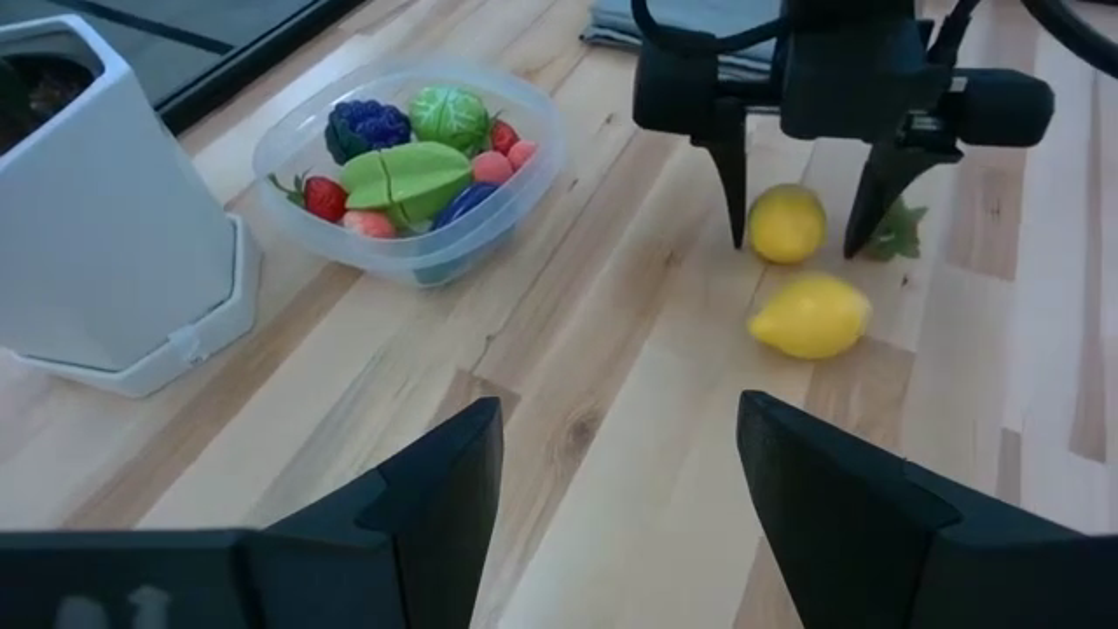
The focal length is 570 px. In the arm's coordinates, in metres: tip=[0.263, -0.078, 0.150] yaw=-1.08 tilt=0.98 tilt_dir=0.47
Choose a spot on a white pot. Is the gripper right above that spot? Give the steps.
White pot: at (126, 252)
Going straight down, the gripper lands at: (583, 592)
Error right in the image ~ -0.208 m
Error up in the image ~ 0.127 m
Image right, in the arm's axes = (cos(yaw), sin(yaw)) = (cos(-1.08), sin(-1.08)) = (0.471, -0.882)
Image up, in the arm's axes = (-sin(yaw), cos(yaw)) = (0.882, 0.471)
Move = error right * image right + error up * image up = -0.208 * (0.471, -0.882) + 0.127 * (0.882, 0.471) = (0.014, 0.243) m
New position = tip + move = (0.263, -0.078) + (0.014, 0.243) = (0.277, 0.165) m
Length of the move = sqrt(0.014**2 + 0.243**2) = 0.243 m
Lined up (within 0.02 m)? 0.243 >= 0.02, so no
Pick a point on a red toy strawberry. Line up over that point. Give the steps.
Red toy strawberry: at (317, 193)
Going straight down, the gripper lands at: (583, 592)
Error right in the image ~ -0.160 m
Error up in the image ~ 0.219 m
Image right, in the arm's axes = (cos(yaw), sin(yaw)) = (cos(-1.08), sin(-1.08)) = (0.471, -0.882)
Image up, in the arm's axes = (-sin(yaw), cos(yaw)) = (0.882, 0.471)
Move = error right * image right + error up * image up = -0.160 * (0.471, -0.882) + 0.219 * (0.882, 0.471) = (0.118, 0.244) m
New position = tip + move = (0.263, -0.078) + (0.118, 0.244) = (0.381, 0.166) m
Length of the move = sqrt(0.118**2 + 0.244**2) = 0.271 m
Lined up before the move (within 0.02 m)? 0.271 >= 0.02, so no
